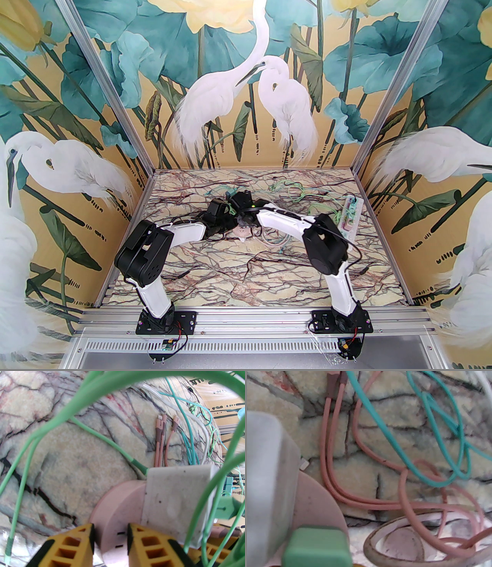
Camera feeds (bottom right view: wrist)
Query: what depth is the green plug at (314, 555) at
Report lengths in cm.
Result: About 7.0 cm
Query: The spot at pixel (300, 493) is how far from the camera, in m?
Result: About 0.101 m
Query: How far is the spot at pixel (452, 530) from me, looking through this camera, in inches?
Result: About 6.8 in
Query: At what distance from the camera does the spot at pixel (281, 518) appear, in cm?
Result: About 7.8 cm
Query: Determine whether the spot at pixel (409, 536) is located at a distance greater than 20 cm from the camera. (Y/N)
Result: N
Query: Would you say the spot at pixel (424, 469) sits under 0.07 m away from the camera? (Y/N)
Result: N
